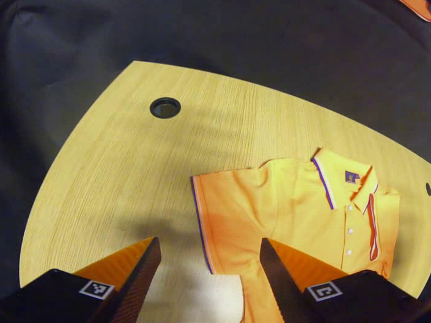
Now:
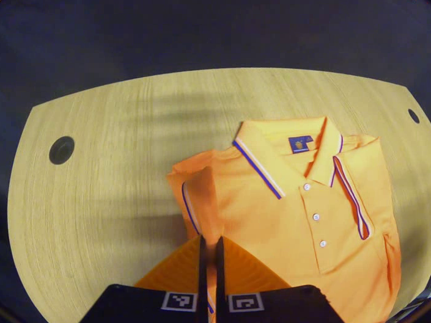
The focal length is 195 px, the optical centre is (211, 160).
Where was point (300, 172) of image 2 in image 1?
[348, 196]
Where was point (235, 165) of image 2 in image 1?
[311, 175]
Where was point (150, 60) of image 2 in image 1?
[268, 73]
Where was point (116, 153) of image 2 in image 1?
[220, 131]
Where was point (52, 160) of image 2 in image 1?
[153, 112]
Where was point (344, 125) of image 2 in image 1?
[380, 176]
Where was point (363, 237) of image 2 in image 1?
[371, 258]
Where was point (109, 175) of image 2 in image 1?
[209, 146]
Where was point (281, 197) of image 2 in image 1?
[333, 209]
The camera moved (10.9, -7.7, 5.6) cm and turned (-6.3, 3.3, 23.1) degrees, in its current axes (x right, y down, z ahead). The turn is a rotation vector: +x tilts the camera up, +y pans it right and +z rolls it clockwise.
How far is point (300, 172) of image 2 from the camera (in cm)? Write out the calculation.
In image 1: (348, 196)
Lens distortion: too large to triangulate
Estimated depth ≈ 25.1 cm
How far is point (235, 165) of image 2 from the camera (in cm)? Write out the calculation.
In image 1: (311, 175)
Lens distortion: too large to triangulate
Estimated depth ≈ 25.4 cm
